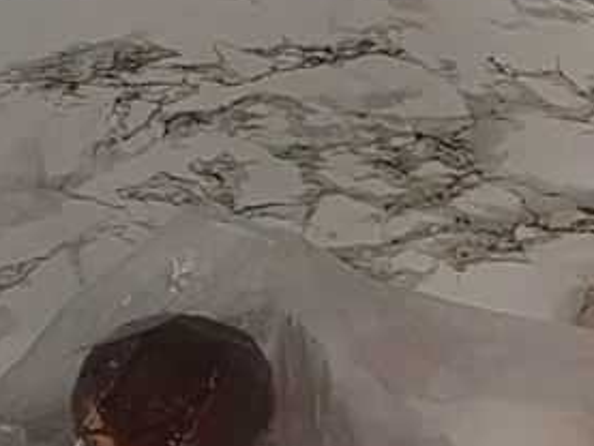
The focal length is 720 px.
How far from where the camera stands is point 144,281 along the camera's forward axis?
355mm

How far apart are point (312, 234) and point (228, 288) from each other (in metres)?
0.054

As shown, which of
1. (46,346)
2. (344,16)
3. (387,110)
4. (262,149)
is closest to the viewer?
(46,346)

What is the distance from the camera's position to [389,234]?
38.9cm

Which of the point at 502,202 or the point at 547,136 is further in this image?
the point at 547,136

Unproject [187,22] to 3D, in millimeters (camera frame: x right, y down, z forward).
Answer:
(-71, -124, 440)

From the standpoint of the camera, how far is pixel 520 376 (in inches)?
14.06

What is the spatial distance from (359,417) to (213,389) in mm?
73

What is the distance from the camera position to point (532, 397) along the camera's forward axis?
0.353 m

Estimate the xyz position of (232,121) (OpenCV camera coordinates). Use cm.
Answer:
(-3.7, -5.8, 41.0)

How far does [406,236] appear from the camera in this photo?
1.280 feet

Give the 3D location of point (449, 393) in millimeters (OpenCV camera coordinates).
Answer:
(76, 86, 351)

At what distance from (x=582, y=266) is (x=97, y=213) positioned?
27.3 cm

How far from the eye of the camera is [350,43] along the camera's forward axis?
45.2 centimetres

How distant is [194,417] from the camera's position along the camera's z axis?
0.309 meters

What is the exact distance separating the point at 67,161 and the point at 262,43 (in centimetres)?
13.9

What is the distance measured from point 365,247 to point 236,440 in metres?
0.126

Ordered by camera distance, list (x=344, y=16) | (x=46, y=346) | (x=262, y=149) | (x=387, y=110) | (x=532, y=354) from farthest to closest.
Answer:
(x=344, y=16), (x=387, y=110), (x=262, y=149), (x=532, y=354), (x=46, y=346)

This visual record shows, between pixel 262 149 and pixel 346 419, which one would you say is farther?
pixel 262 149

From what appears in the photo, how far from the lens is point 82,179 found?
379mm

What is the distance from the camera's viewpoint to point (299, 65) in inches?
17.21

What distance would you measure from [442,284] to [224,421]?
14.1 centimetres

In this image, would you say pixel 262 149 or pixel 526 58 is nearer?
pixel 262 149
